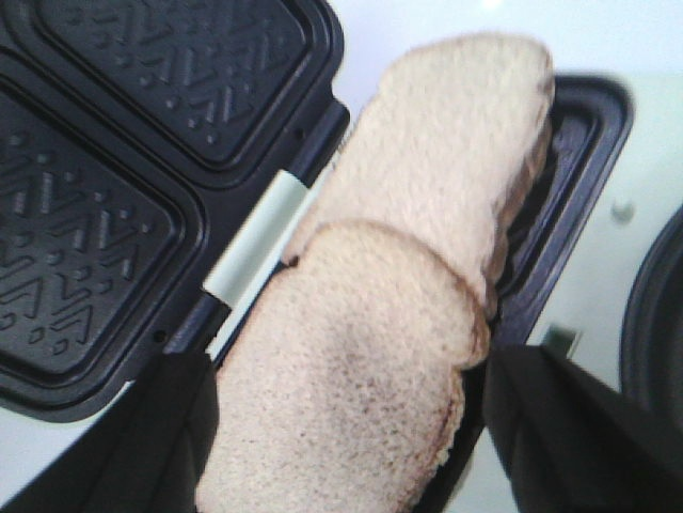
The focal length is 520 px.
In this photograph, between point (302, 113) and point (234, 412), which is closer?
point (234, 412)

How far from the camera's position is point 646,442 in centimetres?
6.9

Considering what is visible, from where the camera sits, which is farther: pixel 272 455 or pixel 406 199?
pixel 406 199

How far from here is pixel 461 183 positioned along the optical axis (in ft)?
0.703

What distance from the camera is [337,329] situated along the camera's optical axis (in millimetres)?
202

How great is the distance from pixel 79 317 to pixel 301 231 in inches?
4.24

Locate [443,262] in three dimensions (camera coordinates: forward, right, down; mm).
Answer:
(189, 38, 7)

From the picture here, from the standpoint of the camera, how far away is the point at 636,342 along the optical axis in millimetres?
153

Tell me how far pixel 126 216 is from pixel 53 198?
0.100 ft

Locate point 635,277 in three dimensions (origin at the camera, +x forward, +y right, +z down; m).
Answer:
(0.177, 0.099, 0.011)

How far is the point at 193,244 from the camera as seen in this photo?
0.265 meters

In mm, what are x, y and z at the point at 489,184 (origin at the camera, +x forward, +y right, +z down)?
(206, 59, -23)

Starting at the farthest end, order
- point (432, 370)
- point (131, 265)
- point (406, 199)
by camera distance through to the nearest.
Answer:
1. point (131, 265)
2. point (406, 199)
3. point (432, 370)

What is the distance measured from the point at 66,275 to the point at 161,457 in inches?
7.04

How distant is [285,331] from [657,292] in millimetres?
133

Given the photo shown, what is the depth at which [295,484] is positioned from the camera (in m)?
0.188

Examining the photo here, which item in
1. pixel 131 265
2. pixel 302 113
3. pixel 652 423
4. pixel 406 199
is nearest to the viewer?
pixel 652 423

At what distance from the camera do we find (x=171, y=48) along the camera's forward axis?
9.61 inches

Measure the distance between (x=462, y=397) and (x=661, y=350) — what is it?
0.200ft

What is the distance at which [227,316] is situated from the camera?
274 mm

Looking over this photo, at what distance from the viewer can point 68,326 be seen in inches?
9.33

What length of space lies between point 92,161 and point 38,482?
0.612 ft

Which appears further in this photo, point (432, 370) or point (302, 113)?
point (302, 113)
